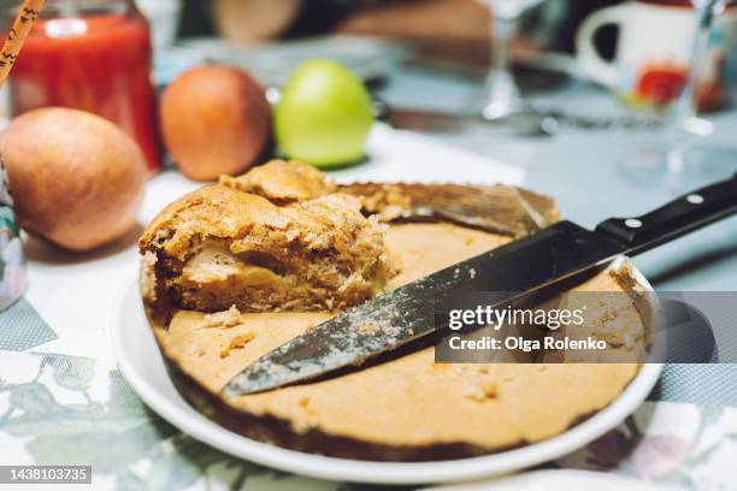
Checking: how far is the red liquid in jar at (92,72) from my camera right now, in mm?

685

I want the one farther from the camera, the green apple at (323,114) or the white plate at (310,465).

green apple

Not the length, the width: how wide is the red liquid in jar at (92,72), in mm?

89

